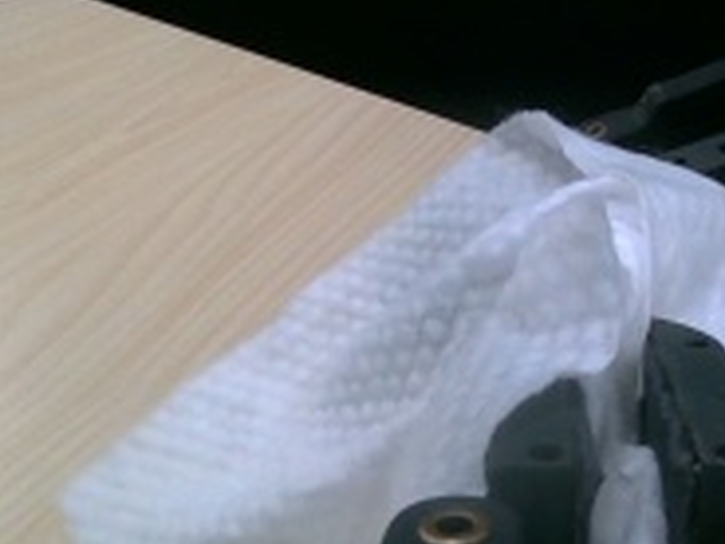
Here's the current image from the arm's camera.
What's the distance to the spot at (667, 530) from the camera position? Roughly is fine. 0.08m
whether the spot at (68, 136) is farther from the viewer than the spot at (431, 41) no
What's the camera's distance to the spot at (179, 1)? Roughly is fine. 1.22m
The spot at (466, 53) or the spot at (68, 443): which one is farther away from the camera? the spot at (466, 53)
